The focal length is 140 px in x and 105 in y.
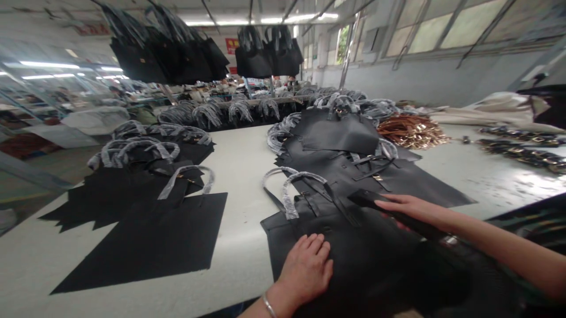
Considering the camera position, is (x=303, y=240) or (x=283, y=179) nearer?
(x=303, y=240)

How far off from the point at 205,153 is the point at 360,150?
0.840 metres

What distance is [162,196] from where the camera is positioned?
0.529m

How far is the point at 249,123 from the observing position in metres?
1.371

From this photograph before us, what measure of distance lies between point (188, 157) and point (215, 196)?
0.407 metres

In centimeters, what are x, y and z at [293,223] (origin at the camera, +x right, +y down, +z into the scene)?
(2.7, 23.9, 40.2)

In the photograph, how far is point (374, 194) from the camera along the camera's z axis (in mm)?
348

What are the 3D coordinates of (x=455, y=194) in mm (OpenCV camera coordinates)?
(571, 150, 463)

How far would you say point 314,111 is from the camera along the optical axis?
0.804 meters

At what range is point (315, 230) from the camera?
0.378 meters

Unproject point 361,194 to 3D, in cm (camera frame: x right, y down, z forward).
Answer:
(20.5, 11.9, 36.7)

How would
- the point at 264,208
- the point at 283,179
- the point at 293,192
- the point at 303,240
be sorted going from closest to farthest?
1. the point at 303,240
2. the point at 264,208
3. the point at 293,192
4. the point at 283,179

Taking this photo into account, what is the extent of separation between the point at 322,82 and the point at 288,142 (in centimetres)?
712.8

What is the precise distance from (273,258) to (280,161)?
475 millimetres

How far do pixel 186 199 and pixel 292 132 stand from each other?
2.086 feet

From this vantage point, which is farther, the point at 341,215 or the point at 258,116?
the point at 258,116

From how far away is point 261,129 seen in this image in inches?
52.78

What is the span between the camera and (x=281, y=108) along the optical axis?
1.824m

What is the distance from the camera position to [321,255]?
0.304 m

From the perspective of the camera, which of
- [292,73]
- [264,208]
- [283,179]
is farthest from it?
[292,73]

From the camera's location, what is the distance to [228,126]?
1332 mm

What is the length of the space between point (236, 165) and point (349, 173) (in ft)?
1.717
